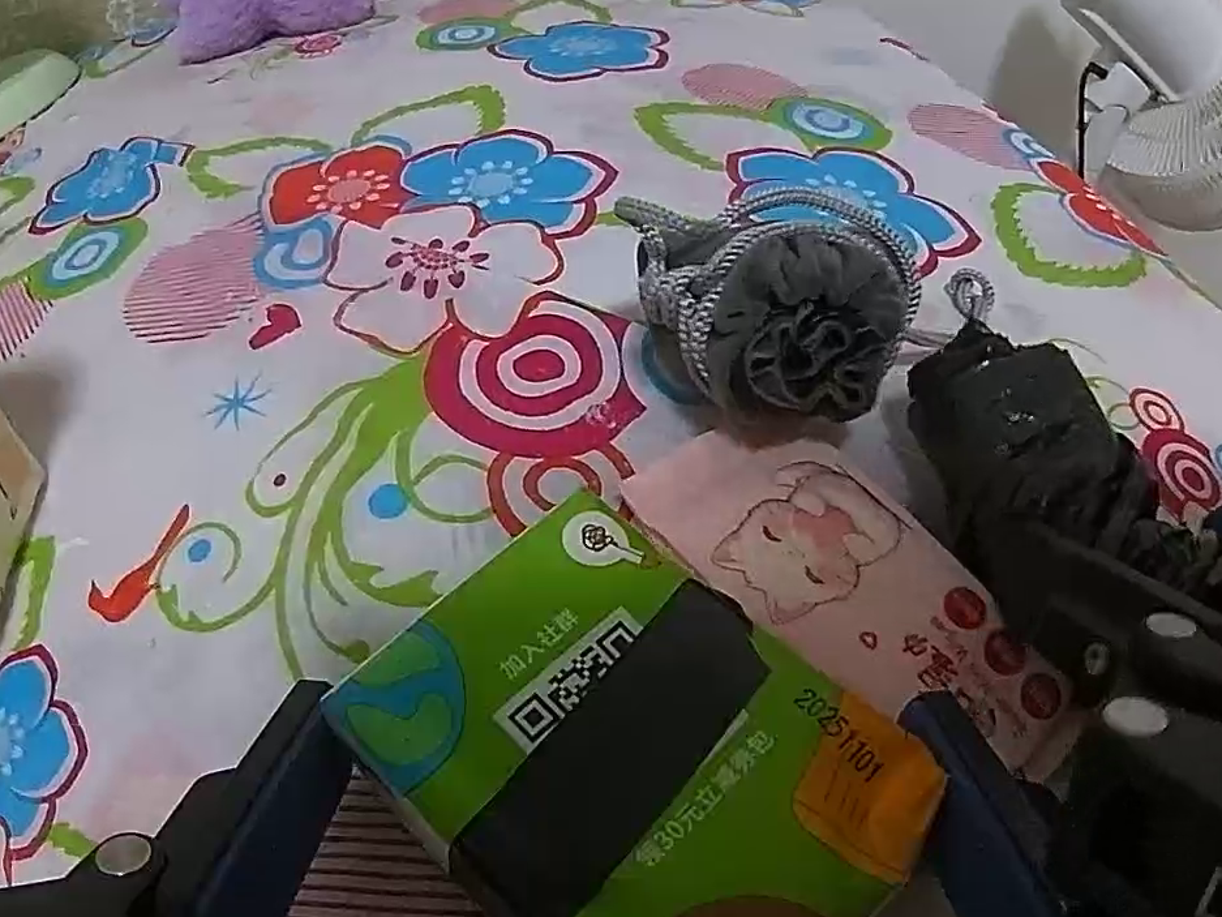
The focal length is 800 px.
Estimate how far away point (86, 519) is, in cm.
15.3
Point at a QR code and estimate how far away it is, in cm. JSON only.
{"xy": [548, 699], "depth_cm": 10.2}
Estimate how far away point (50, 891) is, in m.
0.061
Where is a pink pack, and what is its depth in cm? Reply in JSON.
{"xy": [802, 541], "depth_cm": 14.1}
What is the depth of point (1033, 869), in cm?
7.1
